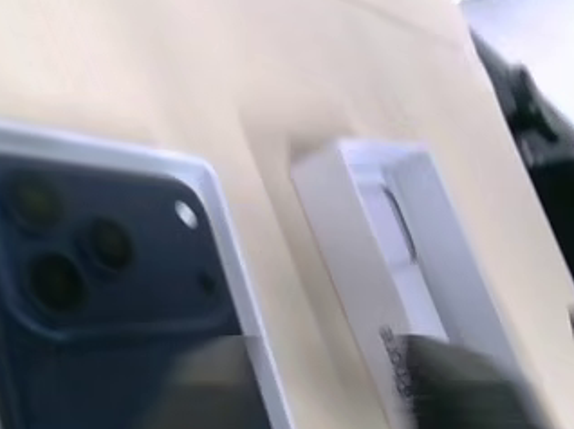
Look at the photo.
Tell me which of pixel (22, 332) and pixel (194, 8) is more distant from the lens.
Answer: pixel (194, 8)
Please report the distance between the lens and pixel (325, 402). Round it.
Answer: approximately 25 centimetres
depth from camera for pixel (338, 426)
Round it.
Answer: approximately 25 centimetres
Please report the distance between the lens and pixel (499, 426). Round it.
Answer: approximately 7 centimetres
Would you say pixel (233, 417) lies more than 10 centimetres from where the camera is? Write 1 for yes and 0 for no.
Answer: 0
Depth of pixel (356, 377) from the viewer? Round it.
Answer: approximately 27 centimetres
Measure pixel (338, 426) to pixel (194, 8), straight line. Round it.
Answer: approximately 16 centimetres
